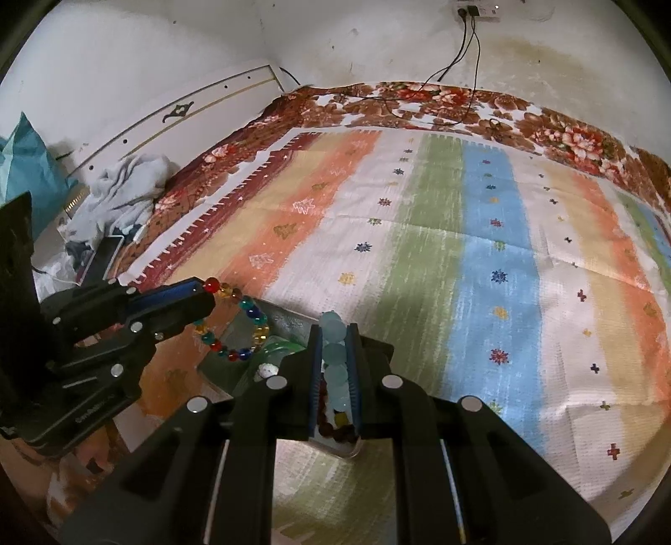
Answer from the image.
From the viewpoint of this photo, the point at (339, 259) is three hundred forty-seven millimetres away.
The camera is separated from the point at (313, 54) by eight hundred ninety-nine millimetres.
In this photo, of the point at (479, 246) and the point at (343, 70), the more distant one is the point at (343, 70).
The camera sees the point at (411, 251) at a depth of three hundred thirty-nine millimetres.
